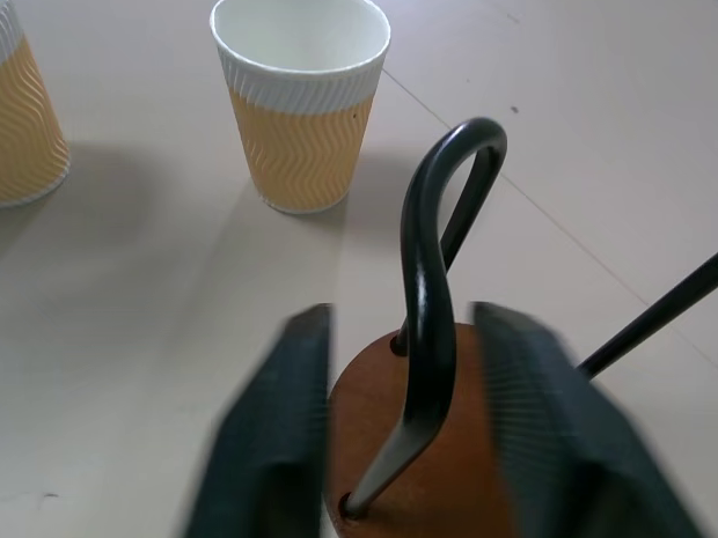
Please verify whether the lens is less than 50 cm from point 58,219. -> Yep.
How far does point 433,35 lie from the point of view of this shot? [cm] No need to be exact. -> About 38 cm.
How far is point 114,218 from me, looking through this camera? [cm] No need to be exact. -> About 23 cm.
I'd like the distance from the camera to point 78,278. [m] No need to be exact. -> About 0.21 m.
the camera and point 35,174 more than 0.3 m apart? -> Nope.
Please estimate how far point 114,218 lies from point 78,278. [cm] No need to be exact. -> About 4 cm.
